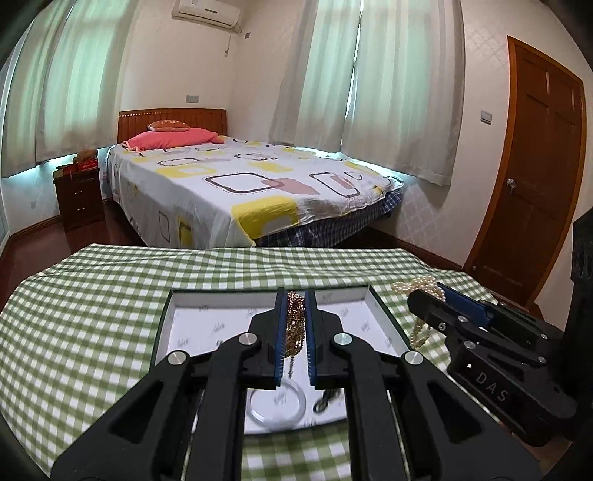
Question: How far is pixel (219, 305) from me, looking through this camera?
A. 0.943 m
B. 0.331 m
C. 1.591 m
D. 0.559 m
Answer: B. 0.331 m

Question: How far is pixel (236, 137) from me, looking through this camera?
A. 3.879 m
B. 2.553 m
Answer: B. 2.553 m

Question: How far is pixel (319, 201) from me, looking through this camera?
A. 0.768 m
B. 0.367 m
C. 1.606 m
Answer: A. 0.768 m

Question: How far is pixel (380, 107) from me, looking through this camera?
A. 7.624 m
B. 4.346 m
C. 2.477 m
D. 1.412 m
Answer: D. 1.412 m

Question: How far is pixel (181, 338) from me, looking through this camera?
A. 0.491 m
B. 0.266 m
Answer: B. 0.266 m

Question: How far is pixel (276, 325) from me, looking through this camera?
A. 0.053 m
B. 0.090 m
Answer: B. 0.090 m

